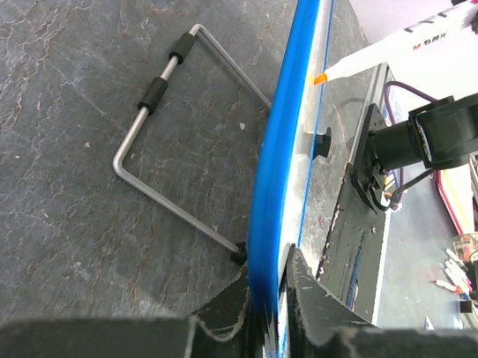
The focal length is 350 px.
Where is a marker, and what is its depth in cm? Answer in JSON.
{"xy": [456, 18], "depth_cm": 14.5}
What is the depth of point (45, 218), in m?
0.161
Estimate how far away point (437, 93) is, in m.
0.756
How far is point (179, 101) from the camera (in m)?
0.243
